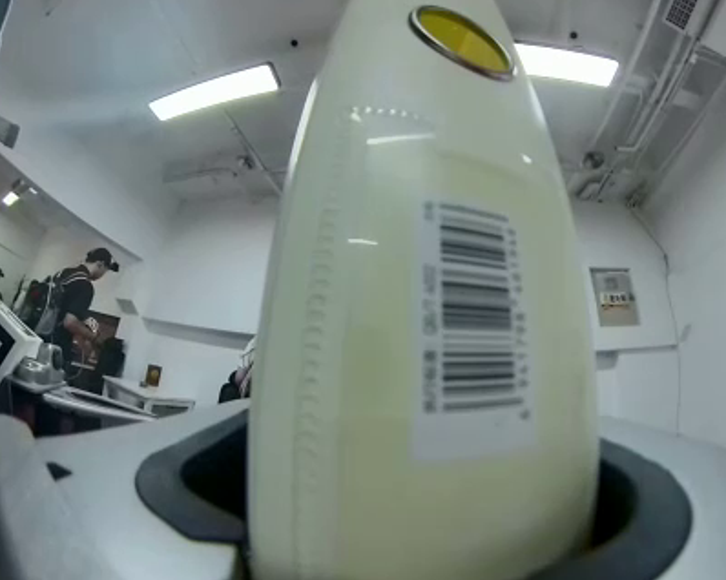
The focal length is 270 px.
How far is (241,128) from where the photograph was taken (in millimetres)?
2380

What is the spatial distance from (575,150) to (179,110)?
3340 mm

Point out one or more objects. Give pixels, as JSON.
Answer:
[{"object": "barcode label", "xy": [469, 305]}]

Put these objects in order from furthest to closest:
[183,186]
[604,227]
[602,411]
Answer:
[183,186], [604,227], [602,411]

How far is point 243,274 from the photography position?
274.3 centimetres

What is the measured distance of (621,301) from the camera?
1.763 meters

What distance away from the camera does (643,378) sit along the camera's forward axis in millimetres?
1543

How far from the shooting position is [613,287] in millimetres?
1819

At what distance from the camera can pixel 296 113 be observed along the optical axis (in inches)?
86.07

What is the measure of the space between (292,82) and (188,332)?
2683 mm

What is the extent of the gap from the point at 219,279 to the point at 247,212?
2.754 feet

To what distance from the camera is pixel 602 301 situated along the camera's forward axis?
1816mm

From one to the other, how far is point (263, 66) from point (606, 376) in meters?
3.370

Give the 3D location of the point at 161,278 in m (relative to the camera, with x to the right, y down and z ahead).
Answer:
(-2.448, -0.110, 3.008)

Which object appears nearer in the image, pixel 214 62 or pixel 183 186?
pixel 214 62

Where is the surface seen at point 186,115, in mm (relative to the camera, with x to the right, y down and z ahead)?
(-1842, -1719, 2286)

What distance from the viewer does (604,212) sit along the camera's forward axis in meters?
2.046

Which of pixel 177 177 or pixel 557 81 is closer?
pixel 557 81
